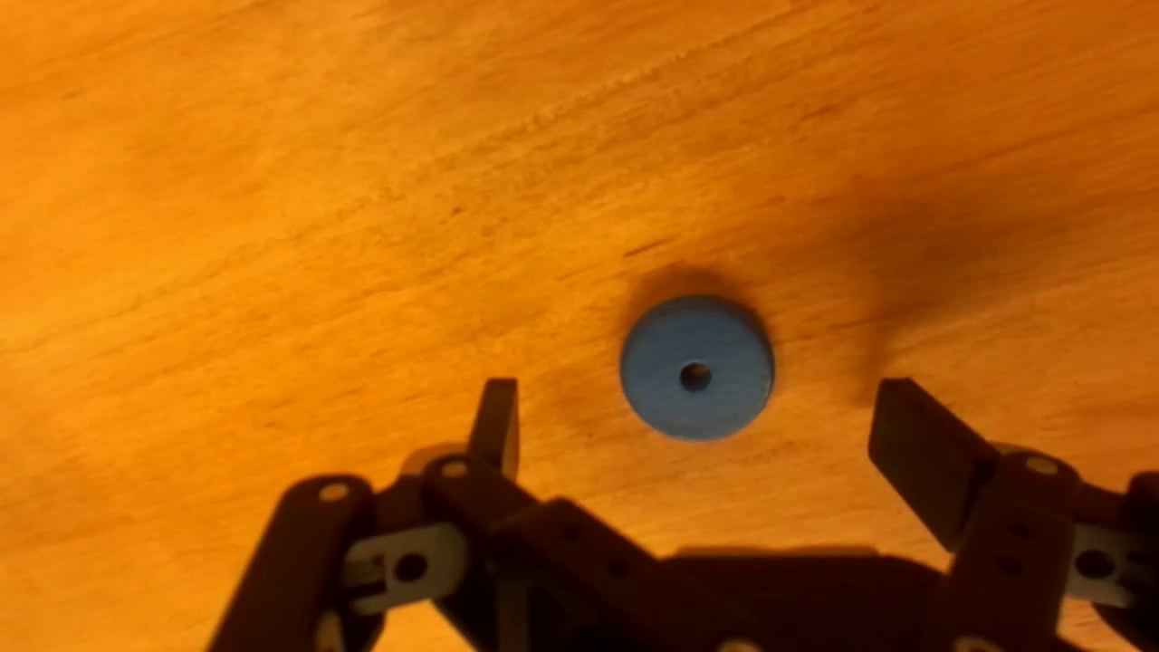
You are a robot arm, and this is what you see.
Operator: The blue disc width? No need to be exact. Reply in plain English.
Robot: For the blue disc, the width is 4cm.
